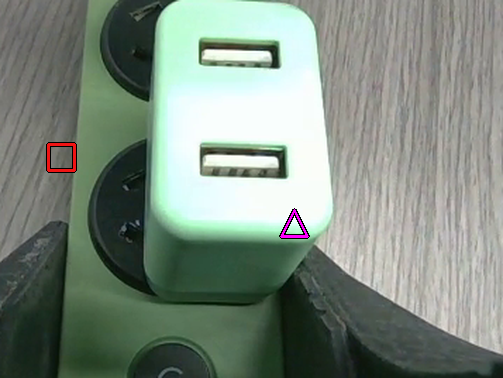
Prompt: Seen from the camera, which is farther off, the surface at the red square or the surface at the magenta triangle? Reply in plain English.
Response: From the camera's viewpoint, the farther of the surface at the red square and the surface at the magenta triangle is the surface at the red square.

